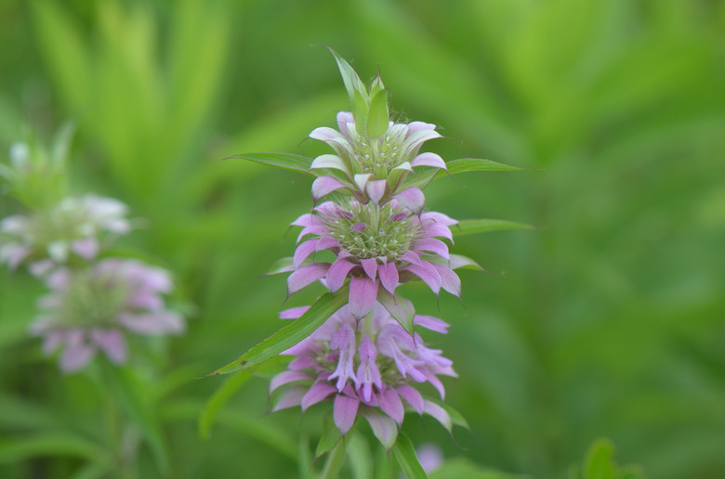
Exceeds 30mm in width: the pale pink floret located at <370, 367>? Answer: yes
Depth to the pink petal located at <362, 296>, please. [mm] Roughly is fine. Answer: about 260mm
